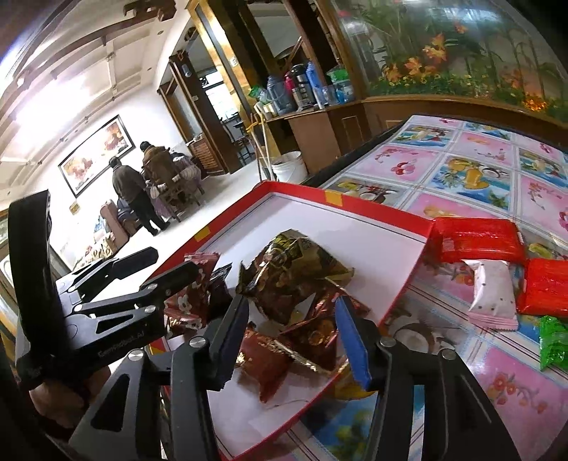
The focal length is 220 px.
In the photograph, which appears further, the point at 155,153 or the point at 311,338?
the point at 155,153

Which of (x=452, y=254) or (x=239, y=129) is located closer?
(x=452, y=254)

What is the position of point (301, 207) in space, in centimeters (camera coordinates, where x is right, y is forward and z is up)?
(1.6, 29.8, 5.0)

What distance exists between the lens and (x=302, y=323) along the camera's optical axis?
14.4cm

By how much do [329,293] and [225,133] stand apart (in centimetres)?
389.5

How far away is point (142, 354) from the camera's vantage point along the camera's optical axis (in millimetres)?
60

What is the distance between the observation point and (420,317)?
0.461 ft

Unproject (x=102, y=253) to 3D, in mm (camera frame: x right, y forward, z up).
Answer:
(-3609, 3044, -183)

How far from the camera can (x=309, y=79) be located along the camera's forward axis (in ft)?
4.373

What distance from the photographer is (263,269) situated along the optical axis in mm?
171

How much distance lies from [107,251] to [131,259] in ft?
14.662

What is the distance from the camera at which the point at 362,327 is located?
0.282 ft

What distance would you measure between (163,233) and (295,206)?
120.11 inches

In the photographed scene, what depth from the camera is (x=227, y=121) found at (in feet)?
11.514

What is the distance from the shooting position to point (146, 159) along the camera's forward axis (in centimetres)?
235.1

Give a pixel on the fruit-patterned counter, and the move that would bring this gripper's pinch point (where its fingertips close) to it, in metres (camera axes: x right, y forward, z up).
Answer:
(461, 170), offset (0.267, 0.119, 0.152)

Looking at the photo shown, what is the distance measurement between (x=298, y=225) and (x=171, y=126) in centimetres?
529.1

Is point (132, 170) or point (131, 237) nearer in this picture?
point (132, 170)
